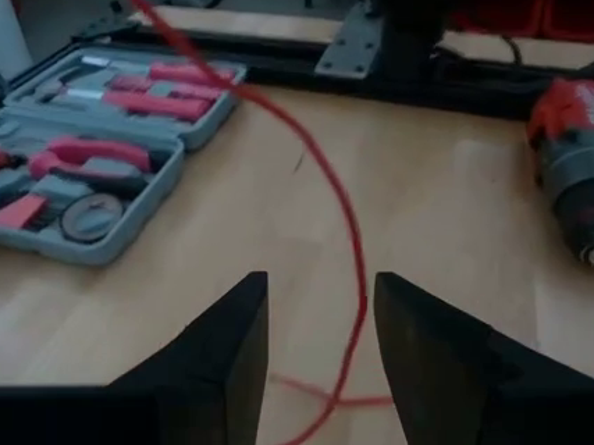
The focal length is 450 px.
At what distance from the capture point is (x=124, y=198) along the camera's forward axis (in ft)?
1.048

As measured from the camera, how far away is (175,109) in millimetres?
386

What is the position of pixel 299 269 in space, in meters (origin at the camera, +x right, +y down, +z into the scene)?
(0.002, 0.029, 0.285)

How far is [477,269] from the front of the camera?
28.3cm

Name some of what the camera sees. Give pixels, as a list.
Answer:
- red cord (352, 227)

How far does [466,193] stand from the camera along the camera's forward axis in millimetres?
332

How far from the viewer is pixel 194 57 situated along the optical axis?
0.440 m

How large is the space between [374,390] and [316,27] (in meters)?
0.456

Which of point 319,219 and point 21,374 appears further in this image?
point 319,219

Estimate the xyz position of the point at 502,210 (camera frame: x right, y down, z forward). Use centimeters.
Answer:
(14.4, -0.8, 31.9)

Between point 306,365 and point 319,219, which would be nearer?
point 306,365

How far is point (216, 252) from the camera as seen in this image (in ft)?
0.971

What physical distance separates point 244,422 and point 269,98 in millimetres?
393

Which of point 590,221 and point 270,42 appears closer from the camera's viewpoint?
point 590,221

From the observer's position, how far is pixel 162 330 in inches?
10.03

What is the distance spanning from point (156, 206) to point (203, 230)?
0.042 metres

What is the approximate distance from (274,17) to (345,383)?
497 millimetres

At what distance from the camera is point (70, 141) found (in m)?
0.350
